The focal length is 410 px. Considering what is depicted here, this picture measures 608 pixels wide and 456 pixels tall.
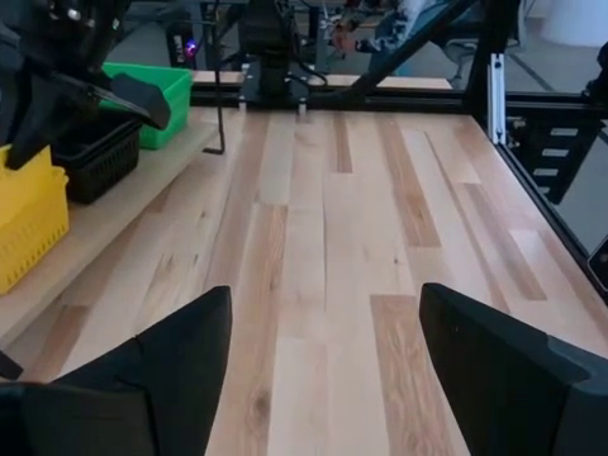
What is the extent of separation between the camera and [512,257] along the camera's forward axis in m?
0.463

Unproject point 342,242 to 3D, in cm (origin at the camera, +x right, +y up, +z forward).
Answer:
(4.4, -1.7, 47.1)

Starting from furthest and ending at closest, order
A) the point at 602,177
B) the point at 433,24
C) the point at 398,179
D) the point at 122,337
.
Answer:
the point at 602,177 → the point at 433,24 → the point at 398,179 → the point at 122,337

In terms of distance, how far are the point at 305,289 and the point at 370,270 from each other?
7.5 centimetres

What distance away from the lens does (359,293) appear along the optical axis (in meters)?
0.410

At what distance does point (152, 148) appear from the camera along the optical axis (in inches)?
20.53

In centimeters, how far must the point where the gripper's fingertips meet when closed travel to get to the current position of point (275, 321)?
27.8

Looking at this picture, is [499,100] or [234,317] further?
[499,100]

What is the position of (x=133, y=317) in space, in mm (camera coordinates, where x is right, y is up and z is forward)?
(-158, -83, 373)

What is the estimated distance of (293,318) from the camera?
382mm

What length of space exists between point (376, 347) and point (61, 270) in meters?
0.285

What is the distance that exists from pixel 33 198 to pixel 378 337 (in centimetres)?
31.6

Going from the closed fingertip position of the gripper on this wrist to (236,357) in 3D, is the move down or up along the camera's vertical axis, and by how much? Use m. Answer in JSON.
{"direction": "down", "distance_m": 0.090}

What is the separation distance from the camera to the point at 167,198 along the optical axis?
1.711 feet

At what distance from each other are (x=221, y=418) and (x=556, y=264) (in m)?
0.388

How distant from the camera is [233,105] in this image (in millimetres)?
747

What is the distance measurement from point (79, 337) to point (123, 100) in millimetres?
208

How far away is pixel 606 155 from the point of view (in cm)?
276.7

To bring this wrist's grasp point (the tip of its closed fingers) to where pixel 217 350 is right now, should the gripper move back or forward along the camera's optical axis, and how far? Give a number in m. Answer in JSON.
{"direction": "back", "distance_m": 0.020}

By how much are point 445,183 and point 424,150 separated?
9.3 centimetres

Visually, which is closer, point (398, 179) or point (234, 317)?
point (234, 317)

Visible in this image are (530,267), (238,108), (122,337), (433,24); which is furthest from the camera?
(238,108)

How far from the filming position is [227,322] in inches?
3.81

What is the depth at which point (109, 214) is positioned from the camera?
1.359 ft

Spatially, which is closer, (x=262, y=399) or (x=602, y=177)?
(x=262, y=399)

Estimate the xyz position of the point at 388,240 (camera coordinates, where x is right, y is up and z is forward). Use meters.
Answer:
(0.096, -0.014, 0.477)

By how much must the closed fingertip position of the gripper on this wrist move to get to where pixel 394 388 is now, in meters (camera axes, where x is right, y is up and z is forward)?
(0.067, -0.109, 0.222)
